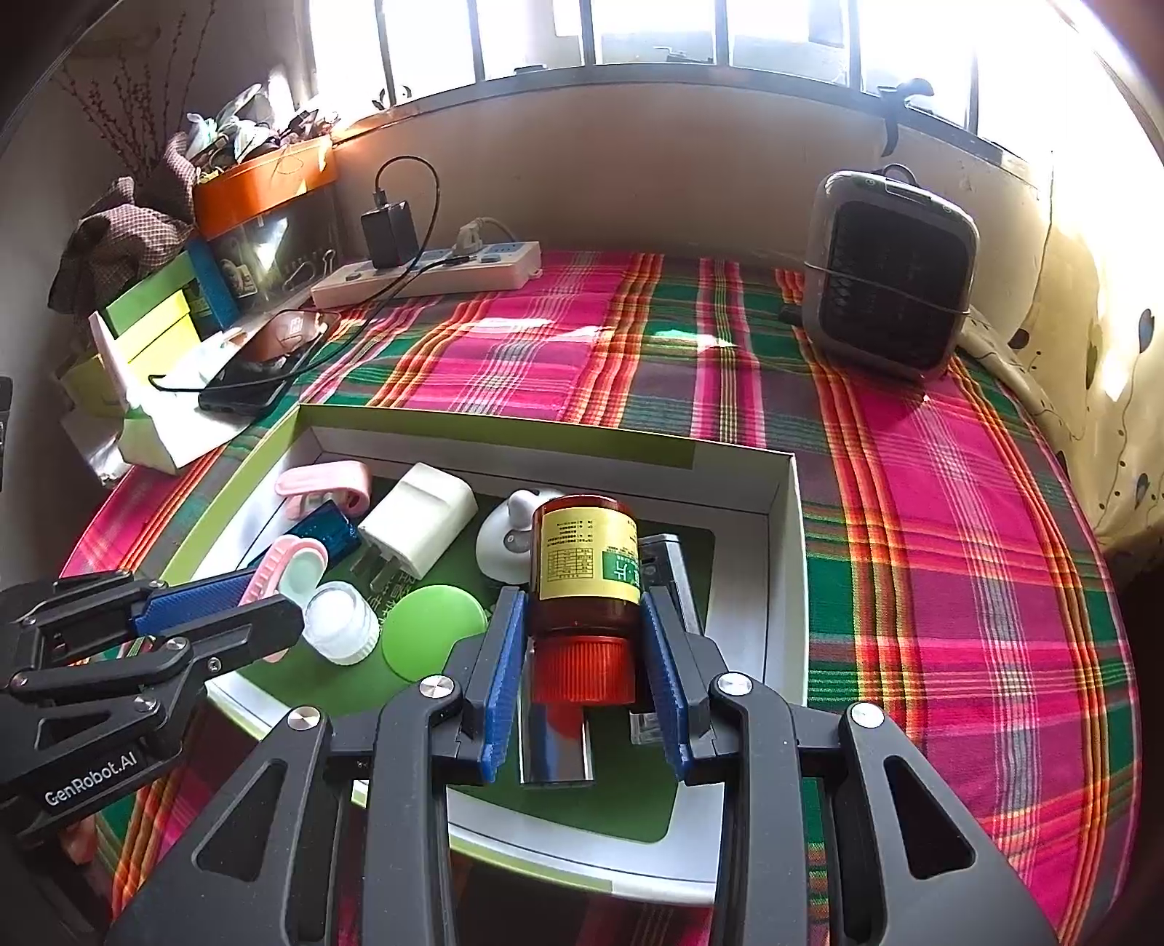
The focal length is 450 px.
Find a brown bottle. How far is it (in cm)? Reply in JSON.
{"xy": [583, 586], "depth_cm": 11.2}
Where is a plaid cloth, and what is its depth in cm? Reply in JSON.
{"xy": [947, 566], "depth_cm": 15.1}
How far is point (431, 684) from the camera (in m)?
0.079
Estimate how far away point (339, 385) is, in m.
0.276
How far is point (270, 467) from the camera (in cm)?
19.3
